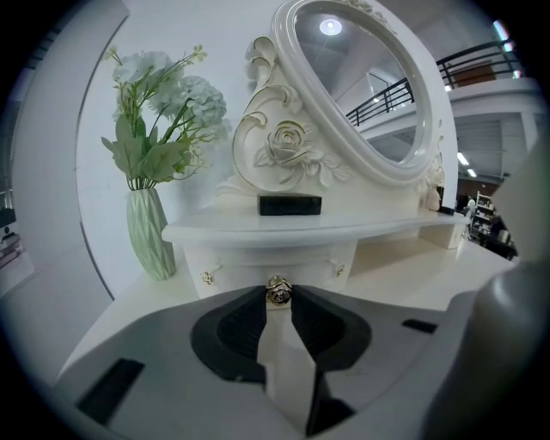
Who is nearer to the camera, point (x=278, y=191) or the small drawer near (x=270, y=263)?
The small drawer near (x=270, y=263), it seems.
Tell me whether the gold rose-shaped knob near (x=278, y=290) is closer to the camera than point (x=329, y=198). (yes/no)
yes
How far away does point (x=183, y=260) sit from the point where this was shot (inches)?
It's roughly 7.0in from the lens.
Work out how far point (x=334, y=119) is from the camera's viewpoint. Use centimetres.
Somewhere near 17.3cm.
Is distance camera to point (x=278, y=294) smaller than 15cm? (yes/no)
yes
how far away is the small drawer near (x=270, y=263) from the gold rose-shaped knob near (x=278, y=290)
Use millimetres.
Somewhere around 24mm.
